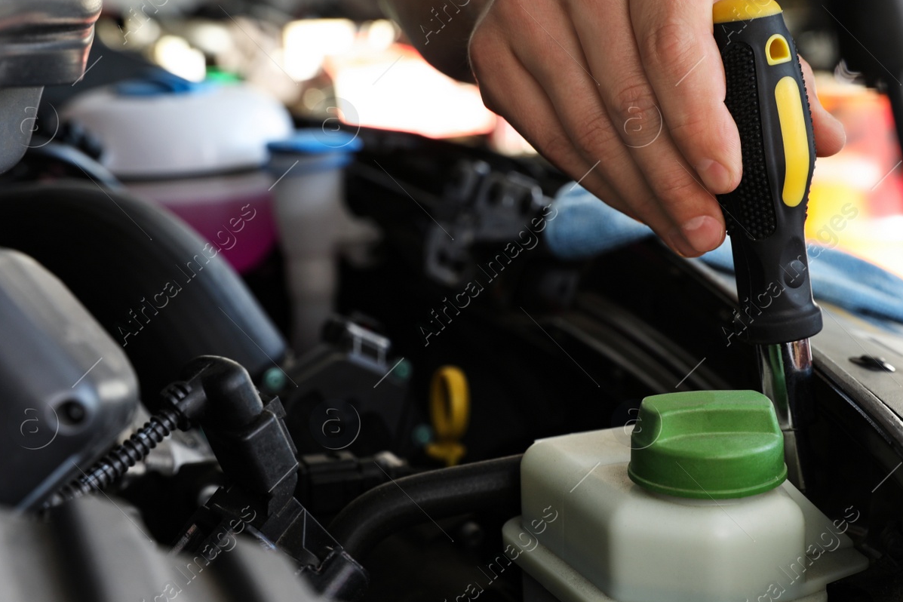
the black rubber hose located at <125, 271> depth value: 63.6 cm
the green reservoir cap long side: 4.6 cm
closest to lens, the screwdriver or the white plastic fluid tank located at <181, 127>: The screwdriver
